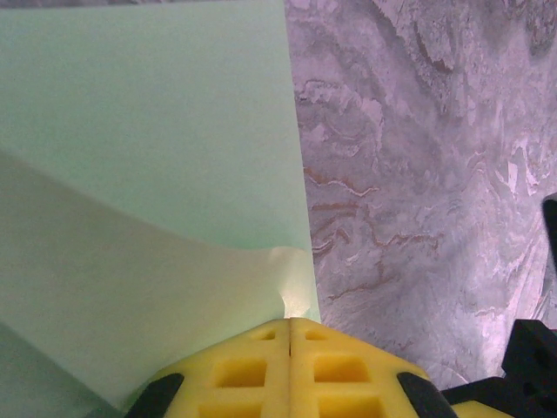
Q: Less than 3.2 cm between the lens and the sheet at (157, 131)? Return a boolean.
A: false
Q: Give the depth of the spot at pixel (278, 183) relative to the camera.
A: 8.3 cm
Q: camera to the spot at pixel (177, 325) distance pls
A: 6.6 cm
